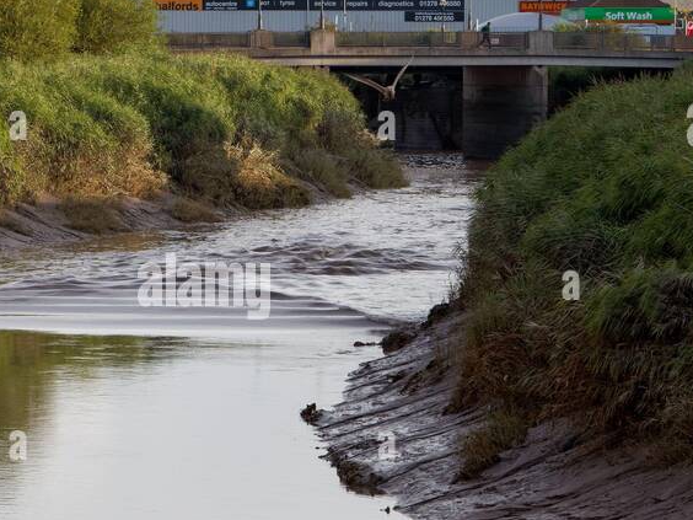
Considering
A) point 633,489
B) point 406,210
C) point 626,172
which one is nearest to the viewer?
point 633,489

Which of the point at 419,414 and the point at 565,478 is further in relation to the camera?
the point at 419,414

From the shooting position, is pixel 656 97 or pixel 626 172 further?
pixel 656 97

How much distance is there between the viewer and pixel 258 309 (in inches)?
1814

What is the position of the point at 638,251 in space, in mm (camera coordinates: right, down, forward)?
(3483, -98, 26401)

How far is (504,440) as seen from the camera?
24184 mm

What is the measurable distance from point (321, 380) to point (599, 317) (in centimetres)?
1178

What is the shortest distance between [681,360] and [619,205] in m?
7.61

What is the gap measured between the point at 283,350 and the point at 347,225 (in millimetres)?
30034

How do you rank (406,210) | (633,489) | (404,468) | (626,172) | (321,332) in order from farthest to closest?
1. (406,210)
2. (321,332)
3. (626,172)
4. (404,468)
5. (633,489)

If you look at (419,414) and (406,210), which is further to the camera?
(406,210)

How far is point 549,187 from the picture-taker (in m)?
37.3

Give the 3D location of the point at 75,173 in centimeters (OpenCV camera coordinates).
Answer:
(-848, -270, 6806)

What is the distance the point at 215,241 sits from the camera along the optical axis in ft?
207

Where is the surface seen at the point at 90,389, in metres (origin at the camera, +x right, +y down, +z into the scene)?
(-3.91, 1.97, 33.14)

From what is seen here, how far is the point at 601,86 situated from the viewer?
6544 centimetres

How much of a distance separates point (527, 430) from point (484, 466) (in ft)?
2.20

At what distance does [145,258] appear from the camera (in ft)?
185

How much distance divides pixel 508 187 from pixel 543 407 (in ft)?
51.3

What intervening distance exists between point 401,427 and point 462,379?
3.63ft

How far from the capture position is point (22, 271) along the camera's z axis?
5297cm

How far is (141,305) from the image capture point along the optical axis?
1806 inches

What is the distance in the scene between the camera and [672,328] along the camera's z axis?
22931 mm
